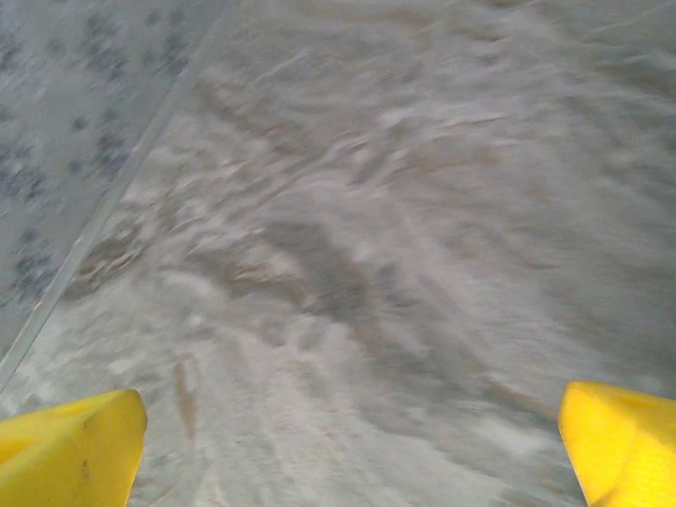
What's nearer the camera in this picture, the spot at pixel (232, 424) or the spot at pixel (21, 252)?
the spot at pixel (232, 424)
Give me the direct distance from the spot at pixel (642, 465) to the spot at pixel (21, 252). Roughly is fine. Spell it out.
three hundred fifty-seven millimetres
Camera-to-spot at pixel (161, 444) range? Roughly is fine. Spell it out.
two hundred thirty-eight millimetres
